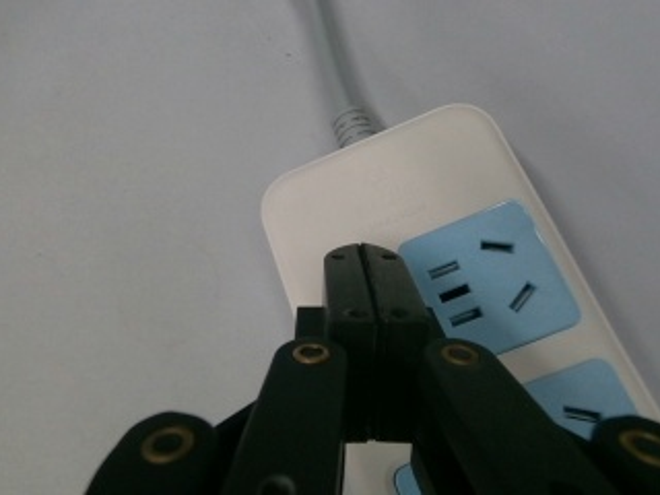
Does the surface at column 337, row 58 fall at a range of less than 10 centimetres from the camera? (Y/N) -> N.
depth from camera for the power strip seen at column 372, row 196
In centimetres, please. A rough figure will do. Write numbers in words. -> Twelve centimetres.
Let me check the distance from the surface at column 1, row 405 to the power strip seen at column 372, row 196. In centimetres, please. A rough figure will do. Write numbers in words. -> Fifteen centimetres.
Please compare the surface at column 159, row 71 and the surface at column 640, row 40 and say which is nearer to the camera. -> The surface at column 640, row 40.
Give an estimate of the distance between the surface at column 337, row 58 and the surface at column 48, row 211. In centimetres, please. A rough figure will do. Write numbers in words. -> Thirteen centimetres.
Does the surface at column 48, row 211 fall at a range of less than 10 centimetres from the camera? (Y/N) -> N.
Between the surface at column 483, row 246 and the surface at column 104, row 361, what's closest to the camera? -> The surface at column 483, row 246.
is the camera less than 6 centimetres away from the surface at column 1, row 405
(Y/N) -> N.
